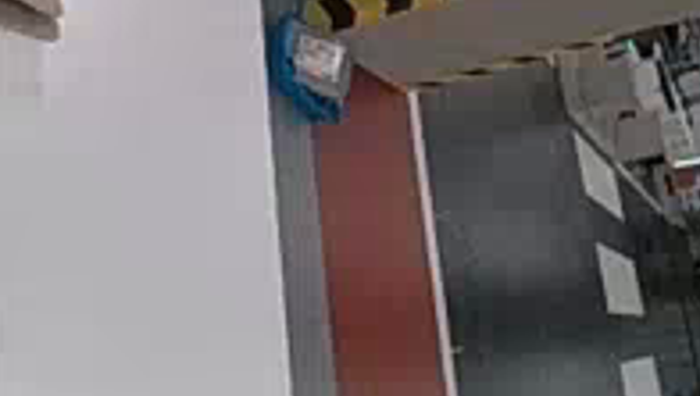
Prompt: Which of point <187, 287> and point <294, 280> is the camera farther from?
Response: point <294, 280>

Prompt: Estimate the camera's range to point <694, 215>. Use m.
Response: around 13.92 m

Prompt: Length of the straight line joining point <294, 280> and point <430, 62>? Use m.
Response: around 1.06 m

